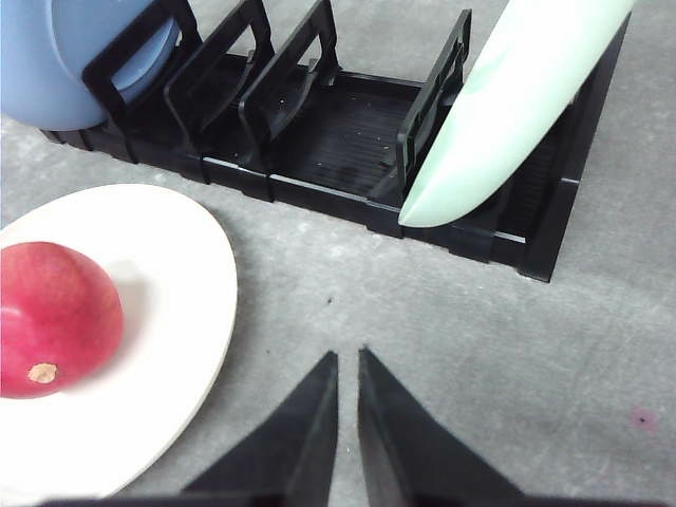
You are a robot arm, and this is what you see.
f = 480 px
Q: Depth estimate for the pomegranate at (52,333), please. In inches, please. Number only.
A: 8.7
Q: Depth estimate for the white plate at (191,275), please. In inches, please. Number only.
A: 11.6
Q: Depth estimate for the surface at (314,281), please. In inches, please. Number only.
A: 10.9
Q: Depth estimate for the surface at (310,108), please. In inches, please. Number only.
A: 13.2
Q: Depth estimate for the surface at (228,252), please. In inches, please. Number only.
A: 10.8
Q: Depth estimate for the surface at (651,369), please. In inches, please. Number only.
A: 8.6
